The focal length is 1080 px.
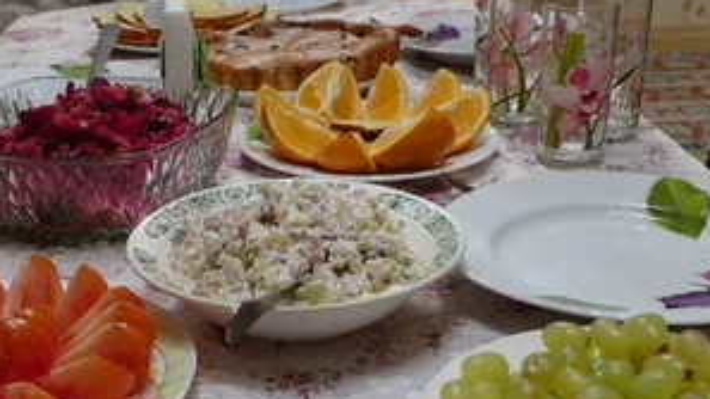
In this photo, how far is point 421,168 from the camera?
105cm

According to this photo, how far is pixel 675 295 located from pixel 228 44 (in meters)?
0.78

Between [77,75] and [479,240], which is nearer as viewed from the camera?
[479,240]

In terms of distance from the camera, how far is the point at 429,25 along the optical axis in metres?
1.65

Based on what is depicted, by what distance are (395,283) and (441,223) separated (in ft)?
0.35

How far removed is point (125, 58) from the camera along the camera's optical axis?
1.49m

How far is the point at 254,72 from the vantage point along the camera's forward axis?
130cm

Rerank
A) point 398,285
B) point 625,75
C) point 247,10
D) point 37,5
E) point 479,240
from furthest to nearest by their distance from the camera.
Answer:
point 37,5
point 247,10
point 625,75
point 479,240
point 398,285

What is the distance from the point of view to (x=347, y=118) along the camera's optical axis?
1.17 meters

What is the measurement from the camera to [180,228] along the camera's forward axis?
821 mm

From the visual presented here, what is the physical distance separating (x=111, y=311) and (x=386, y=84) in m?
0.62

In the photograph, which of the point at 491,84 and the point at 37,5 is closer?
the point at 491,84

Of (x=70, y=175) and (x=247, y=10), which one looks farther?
(x=247, y=10)

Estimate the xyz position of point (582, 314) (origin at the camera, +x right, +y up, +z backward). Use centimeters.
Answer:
(15, -8, -74)

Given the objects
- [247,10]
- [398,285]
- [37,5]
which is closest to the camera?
[398,285]

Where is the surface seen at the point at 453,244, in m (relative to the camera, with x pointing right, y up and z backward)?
(0.07, -0.03, -0.79)

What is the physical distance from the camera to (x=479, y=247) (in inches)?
33.3

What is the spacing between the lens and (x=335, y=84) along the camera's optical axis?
3.94ft

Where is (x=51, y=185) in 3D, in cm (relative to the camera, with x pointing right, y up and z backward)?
(-25, 1, -88)

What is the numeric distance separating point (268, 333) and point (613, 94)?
587 millimetres

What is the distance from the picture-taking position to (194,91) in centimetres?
107

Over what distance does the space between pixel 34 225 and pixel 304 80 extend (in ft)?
1.50

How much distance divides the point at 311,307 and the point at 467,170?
1.43 feet
